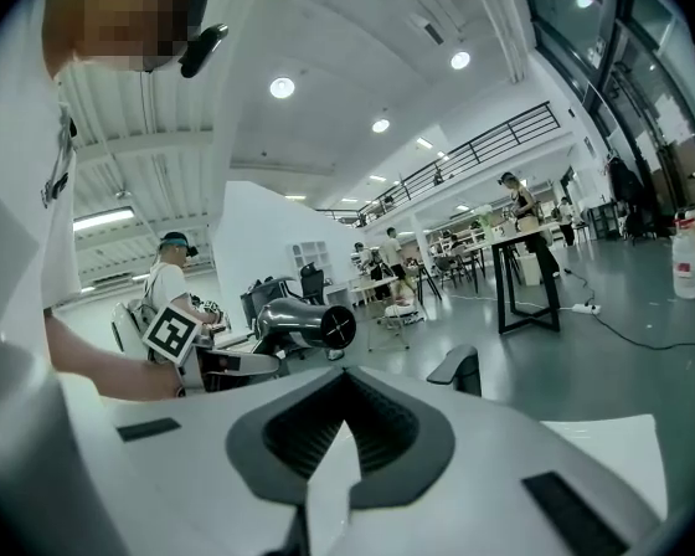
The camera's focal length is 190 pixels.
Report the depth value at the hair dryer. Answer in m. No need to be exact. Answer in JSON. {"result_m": 0.2}
